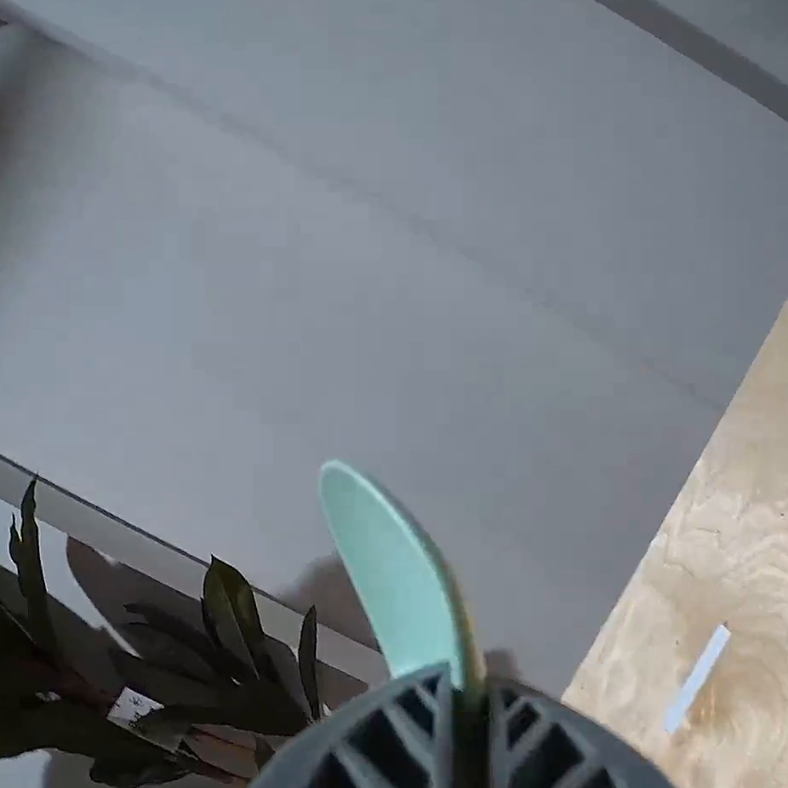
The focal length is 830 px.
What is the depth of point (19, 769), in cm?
151.2
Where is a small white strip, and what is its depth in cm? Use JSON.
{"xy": [697, 681], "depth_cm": 30.0}
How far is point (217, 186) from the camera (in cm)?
159.2
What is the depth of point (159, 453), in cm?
165.2
